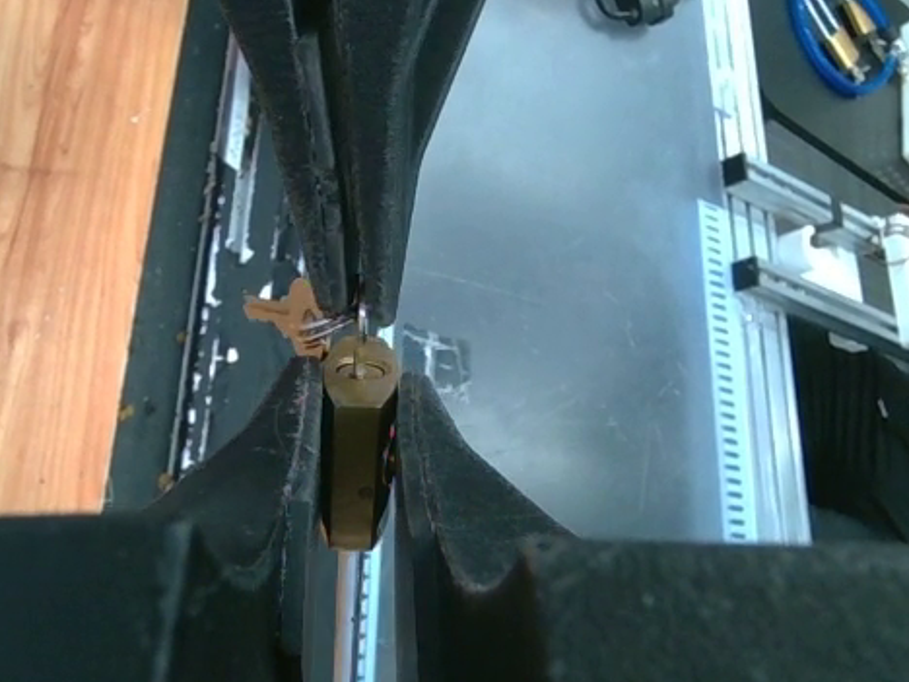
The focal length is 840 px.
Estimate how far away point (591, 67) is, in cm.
74.5
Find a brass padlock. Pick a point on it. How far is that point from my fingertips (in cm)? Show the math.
Where the fingertips would meet: at (360, 385), depth: about 14.9 cm
Brass padlock: at (364, 455), depth: about 12.9 cm
Forward = object depth - fingertip depth = 12.9 - 14.9 = -2.0 cm
Right of the fingertips: about 0.1 cm
Down from the fingertips: about 0.8 cm
Straight-line distance = sqrt(forward^2 + right^2 + down^2) = sqrt((-2.0)^2 + 0.1^2 + 0.8^2) = 2.2 cm
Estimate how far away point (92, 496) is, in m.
0.415
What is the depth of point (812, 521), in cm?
79.1
